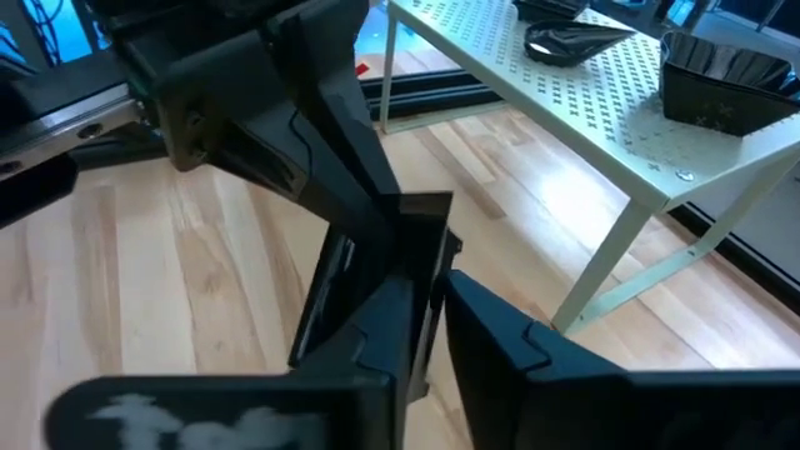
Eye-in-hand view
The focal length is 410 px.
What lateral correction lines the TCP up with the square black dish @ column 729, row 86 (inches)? right: 7.7 inches
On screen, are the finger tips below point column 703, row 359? no
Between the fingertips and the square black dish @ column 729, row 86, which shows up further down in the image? the fingertips
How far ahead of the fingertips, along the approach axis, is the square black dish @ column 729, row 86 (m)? 0.168 metres
